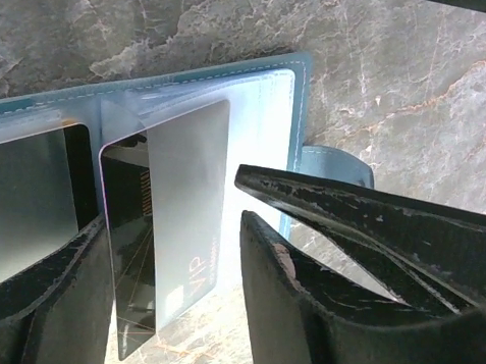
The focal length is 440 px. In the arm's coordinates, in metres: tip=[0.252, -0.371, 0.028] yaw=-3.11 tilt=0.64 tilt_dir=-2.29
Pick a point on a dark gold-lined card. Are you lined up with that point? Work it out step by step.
Dark gold-lined card: at (126, 227)
Where the gripper would land if it went straight down: (176, 221)
Error right in the picture ≈ -0.019 m
Error up in the picture ≈ 0.005 m
Picture right, in the arm's axes = (cos(yaw), sin(yaw)) = (cos(-3.11), sin(-3.11)) = (-1.000, -0.032)
Picture up, in the arm's axes = (-sin(yaw), cos(yaw)) = (0.032, -1.000)
Move = error right * picture right + error up * picture up = -0.019 * (-1.000, -0.032) + 0.005 * (0.032, -1.000) = (0.019, -0.004) m
Target = tip + move = (0.252, -0.371) + (0.019, -0.004) = (0.271, -0.375) m
Distance to move = sqrt(0.019^2 + (-0.004)^2) = 0.019 m
Lined up (within 0.02 m)? 0.019 < 0.02, so yes
